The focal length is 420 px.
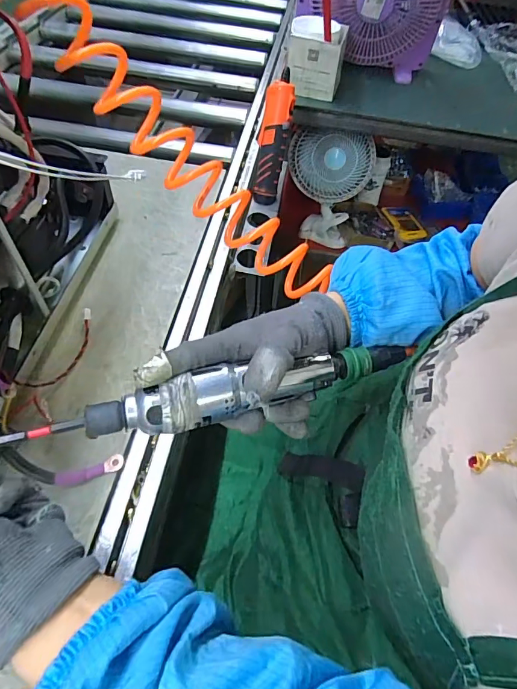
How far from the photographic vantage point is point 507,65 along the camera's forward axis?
0.92 metres

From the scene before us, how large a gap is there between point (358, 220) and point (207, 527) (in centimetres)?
88.7

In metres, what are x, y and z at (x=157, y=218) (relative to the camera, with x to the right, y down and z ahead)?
(-0.151, -0.199, 0.621)

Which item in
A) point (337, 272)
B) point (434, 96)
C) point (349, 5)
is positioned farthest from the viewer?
point (434, 96)

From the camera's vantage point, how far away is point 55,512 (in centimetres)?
31.7

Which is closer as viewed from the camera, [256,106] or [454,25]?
[256,106]

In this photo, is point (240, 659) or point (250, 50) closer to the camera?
point (240, 659)

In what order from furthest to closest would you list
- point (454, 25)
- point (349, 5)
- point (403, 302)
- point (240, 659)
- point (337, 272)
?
point (454, 25) → point (349, 5) → point (337, 272) → point (403, 302) → point (240, 659)

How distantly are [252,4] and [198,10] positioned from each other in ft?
0.58

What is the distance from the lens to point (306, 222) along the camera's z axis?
1127 mm

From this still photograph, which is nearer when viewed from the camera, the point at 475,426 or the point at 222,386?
the point at 475,426

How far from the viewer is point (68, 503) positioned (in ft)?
1.41

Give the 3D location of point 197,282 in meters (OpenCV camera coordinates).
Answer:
(-0.082, -0.092, 0.570)

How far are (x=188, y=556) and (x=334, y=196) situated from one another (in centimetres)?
82.4

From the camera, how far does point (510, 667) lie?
0.606ft

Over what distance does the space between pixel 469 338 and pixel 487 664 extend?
0.16m

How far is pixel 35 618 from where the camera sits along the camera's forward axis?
25.9 cm

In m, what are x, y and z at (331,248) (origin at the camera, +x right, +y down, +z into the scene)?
(0.206, -0.281, 1.124)

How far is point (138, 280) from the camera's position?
22.17 inches

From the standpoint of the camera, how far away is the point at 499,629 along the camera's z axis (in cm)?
19.3

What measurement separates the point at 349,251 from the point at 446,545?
254mm

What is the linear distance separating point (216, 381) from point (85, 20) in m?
0.35

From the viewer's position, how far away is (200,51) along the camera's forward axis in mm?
962
